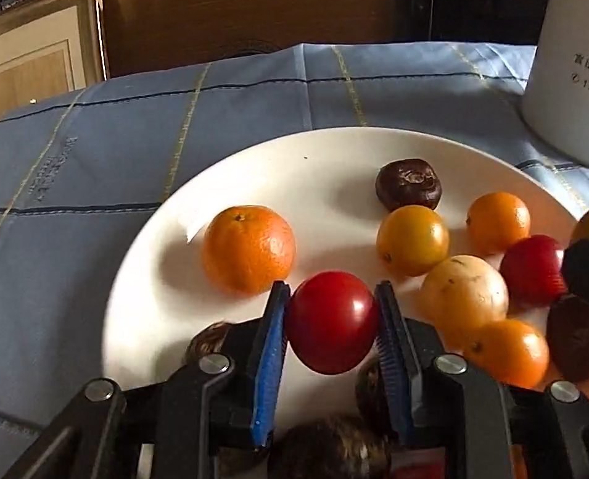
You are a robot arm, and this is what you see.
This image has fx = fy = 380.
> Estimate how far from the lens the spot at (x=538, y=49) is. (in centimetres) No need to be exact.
27 cm
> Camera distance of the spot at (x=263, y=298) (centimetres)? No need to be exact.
19 cm
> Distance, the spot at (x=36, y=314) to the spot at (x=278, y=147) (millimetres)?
192 mm
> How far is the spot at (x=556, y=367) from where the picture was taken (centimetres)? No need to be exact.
14 cm
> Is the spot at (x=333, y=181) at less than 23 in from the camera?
Yes
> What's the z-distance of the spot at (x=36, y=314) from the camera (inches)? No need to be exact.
8 in
